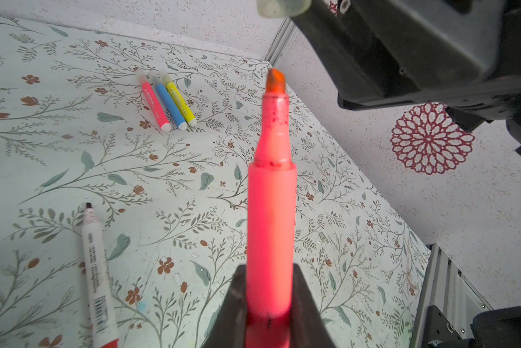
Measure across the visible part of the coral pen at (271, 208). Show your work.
Actual size ≈ 1.4 cm
Edges: (248, 208), (295, 209)
Apparent size = √((295 - 248)² + (209 - 208)²) = 47 px
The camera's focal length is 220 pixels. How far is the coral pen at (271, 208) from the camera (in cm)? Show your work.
Distance = focal length · actual size / apparent size = 220 · 1.4 / 47 = 6.6 cm
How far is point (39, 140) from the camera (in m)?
0.252
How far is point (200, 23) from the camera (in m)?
0.575
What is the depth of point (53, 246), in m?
0.203
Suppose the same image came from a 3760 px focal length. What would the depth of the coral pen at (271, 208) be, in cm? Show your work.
Distance = focal length · actual size / apparent size = 3760 · 1.4 / 47 = 112.0 cm
